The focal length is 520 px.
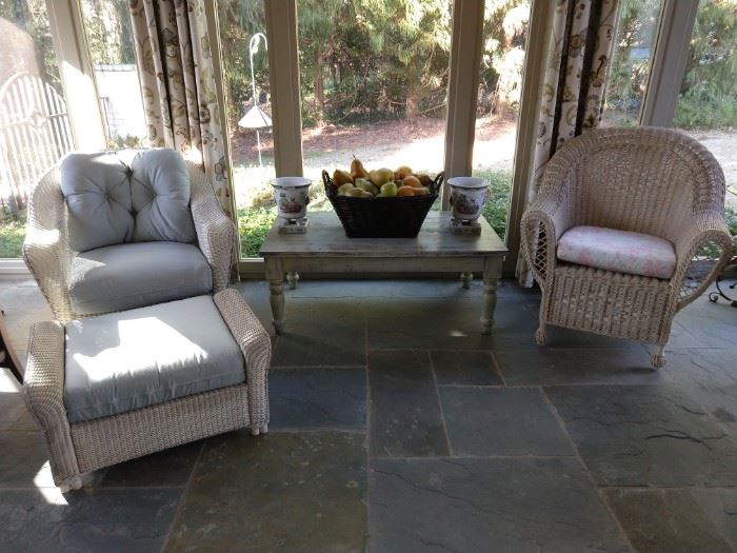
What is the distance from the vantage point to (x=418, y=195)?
228 cm

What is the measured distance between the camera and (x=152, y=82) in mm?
2506

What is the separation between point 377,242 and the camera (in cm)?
238

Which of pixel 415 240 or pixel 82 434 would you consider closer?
pixel 82 434

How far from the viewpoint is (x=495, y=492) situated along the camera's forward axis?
5.37 ft

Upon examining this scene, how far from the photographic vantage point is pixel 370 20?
2.59m

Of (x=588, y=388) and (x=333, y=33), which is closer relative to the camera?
(x=588, y=388)

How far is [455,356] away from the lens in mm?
2354

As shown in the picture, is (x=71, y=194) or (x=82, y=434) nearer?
(x=82, y=434)

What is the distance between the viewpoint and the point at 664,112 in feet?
9.04

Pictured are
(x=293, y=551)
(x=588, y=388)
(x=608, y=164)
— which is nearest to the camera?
(x=293, y=551)

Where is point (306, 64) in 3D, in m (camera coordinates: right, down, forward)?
(-0.32, -1.09, 2.67)

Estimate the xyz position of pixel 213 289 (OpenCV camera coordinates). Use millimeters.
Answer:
(-675, 55, 2244)

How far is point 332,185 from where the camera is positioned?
237cm

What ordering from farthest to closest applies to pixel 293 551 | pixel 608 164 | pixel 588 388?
pixel 608 164, pixel 588 388, pixel 293 551

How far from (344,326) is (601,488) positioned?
1.36m

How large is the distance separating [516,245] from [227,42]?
1.91 metres

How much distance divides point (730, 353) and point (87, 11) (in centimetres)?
349

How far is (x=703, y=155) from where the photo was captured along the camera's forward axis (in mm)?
2342

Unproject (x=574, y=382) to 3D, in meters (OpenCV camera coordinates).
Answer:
(0.87, 0.45, 2.17)

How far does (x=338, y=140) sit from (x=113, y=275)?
1.38m

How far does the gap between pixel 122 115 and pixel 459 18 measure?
1811mm

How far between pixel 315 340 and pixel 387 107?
1.29 metres
